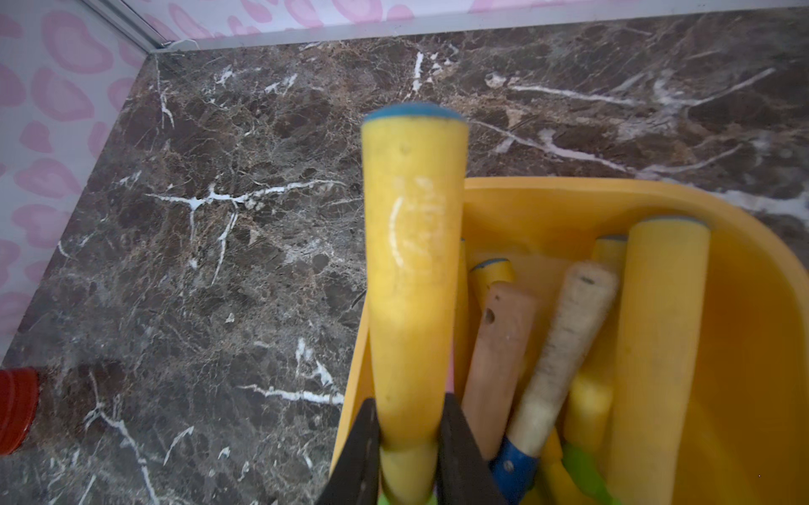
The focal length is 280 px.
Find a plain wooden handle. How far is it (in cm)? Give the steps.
Location: (591, 283)
Endpoints: (527, 454), (598, 264)
Size in pixels = √((598 - 527)² + (454 - 264)²) = 203 px
Real size ≈ 8.9 cm
Depth = focal length × real size / size in pixels = 280 × 8.9 / 203 = 12.3 cm
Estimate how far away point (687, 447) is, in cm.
13.1
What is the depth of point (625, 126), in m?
0.19
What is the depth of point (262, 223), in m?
0.28
